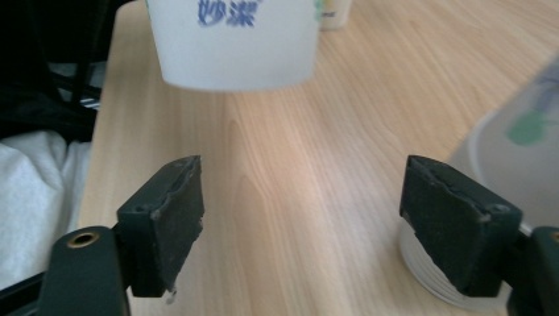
Input: The spot at pixel (228, 286) vs the spot at pixel (183, 177): is the first one nearer the camera?
Output: no
Input: Looking at this photo, would you say the spot at pixel (156, 146) is nearer to the camera than the spot at pixel (459, 194)?
Output: no
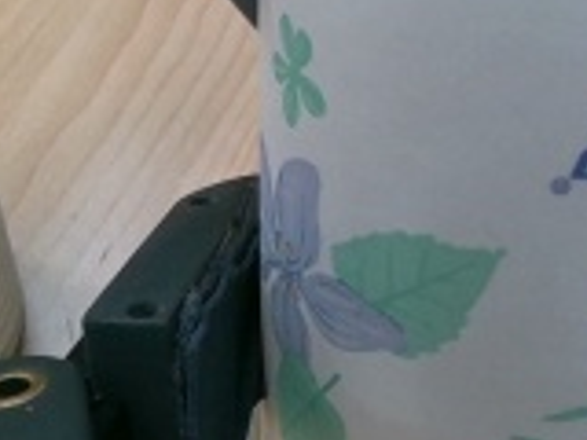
Input: The spot at pixel (148, 12) vs the spot at pixel (122, 199): is the first one nearer the camera?
Output: no
Input: Looking at this photo, would you say the spot at pixel (508, 291) is nearer to the camera than the spot at pixel (27, 5)?
Output: yes
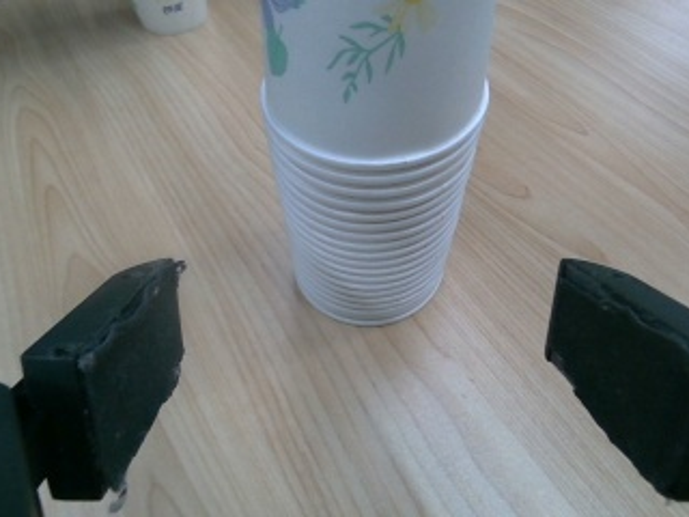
Input: The spot at pixel (332, 354) vs the spot at pixel (582, 128): is the first one nearer the camera?
Output: yes
Input: Looking at this photo, would you say the spot at pixel (675, 93) is nearer to the camera than the spot at pixel (117, 270)?
Output: no
